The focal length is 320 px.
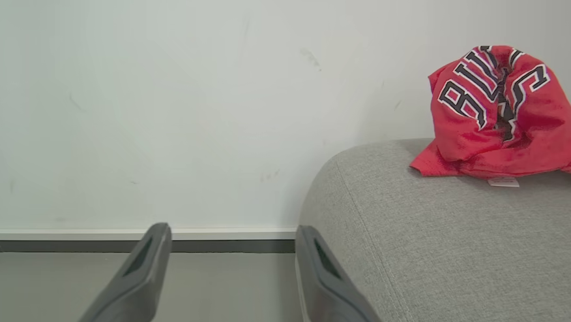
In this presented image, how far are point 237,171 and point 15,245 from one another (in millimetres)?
610

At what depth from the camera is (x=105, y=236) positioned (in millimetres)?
683

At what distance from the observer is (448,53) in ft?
1.962

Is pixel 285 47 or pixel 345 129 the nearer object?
pixel 285 47

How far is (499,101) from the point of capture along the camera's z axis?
38.1 centimetres

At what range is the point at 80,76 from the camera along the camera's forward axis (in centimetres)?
54.1

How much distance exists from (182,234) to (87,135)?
11.50 inches

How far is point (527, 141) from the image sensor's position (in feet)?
1.133

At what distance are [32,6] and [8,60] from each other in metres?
0.110

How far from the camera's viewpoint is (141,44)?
0.534 metres

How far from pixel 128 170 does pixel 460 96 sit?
1.900ft

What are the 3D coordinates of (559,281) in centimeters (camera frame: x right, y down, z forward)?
(19.7, 8.6, 23.7)

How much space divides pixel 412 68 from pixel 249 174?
0.345 meters

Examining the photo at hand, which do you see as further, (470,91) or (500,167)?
(470,91)

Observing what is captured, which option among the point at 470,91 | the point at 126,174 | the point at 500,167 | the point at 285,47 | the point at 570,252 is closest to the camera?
the point at 570,252

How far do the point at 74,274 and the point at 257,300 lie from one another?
1.439ft

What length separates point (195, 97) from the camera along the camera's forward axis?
582 millimetres

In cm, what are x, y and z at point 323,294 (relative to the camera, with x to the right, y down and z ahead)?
(1.0, 3.3, 7.7)

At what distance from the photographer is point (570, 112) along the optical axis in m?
0.321

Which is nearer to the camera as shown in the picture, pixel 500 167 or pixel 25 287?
pixel 500 167

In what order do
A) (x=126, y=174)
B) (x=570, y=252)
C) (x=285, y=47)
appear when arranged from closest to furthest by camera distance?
(x=570, y=252) → (x=285, y=47) → (x=126, y=174)

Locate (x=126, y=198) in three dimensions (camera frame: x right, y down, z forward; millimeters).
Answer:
(-355, 80, 656)

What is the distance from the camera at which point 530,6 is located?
576 millimetres
